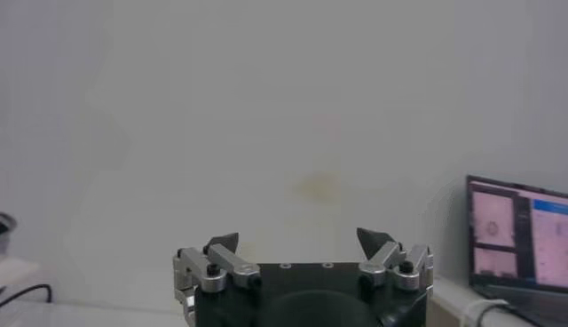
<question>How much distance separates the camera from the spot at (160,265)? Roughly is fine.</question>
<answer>Estimated at 62 centimeters.</answer>
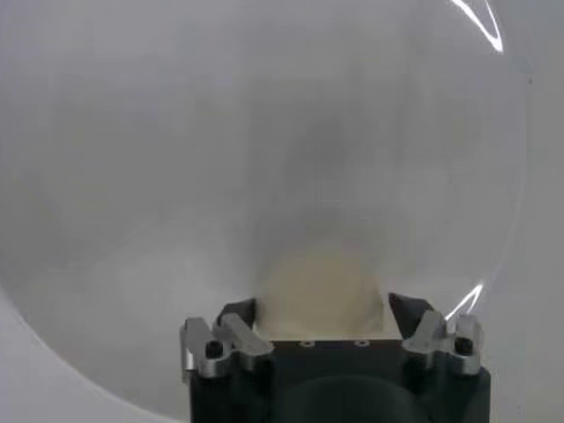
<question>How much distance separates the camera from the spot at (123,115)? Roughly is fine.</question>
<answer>Estimated at 22 centimeters.</answer>
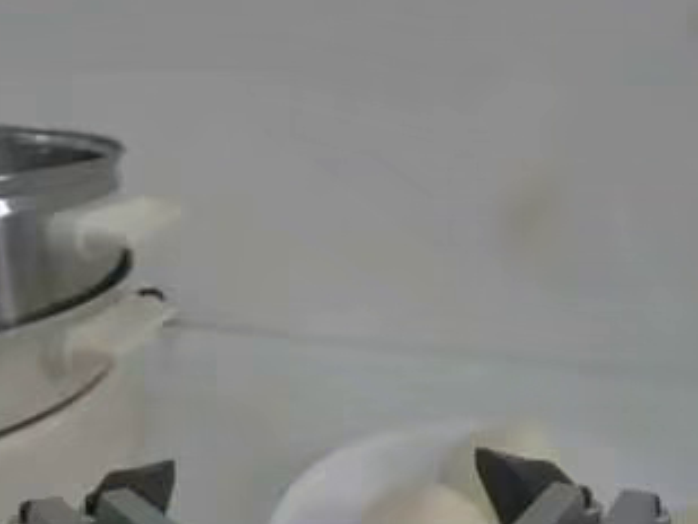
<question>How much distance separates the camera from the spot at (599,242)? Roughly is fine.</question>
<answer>Estimated at 68 centimeters.</answer>
